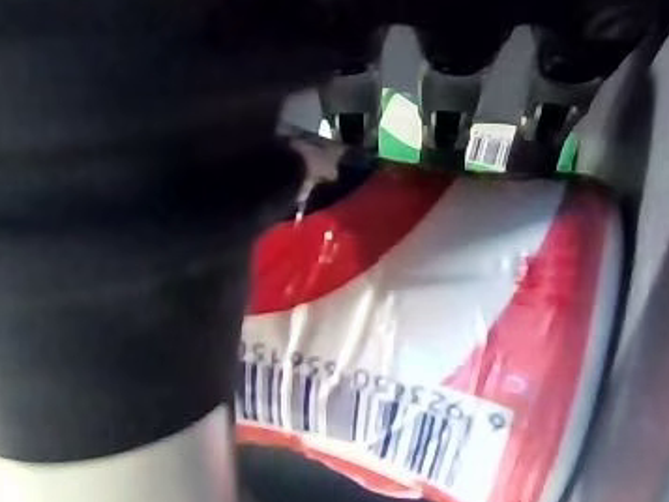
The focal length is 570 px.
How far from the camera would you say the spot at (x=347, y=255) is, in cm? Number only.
10.3

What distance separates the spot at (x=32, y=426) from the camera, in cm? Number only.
6.2

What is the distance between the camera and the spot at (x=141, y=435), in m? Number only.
0.066

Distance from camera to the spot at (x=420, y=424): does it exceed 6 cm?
yes

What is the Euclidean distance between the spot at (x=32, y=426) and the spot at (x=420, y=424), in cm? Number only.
5.8

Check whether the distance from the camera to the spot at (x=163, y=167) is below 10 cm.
yes

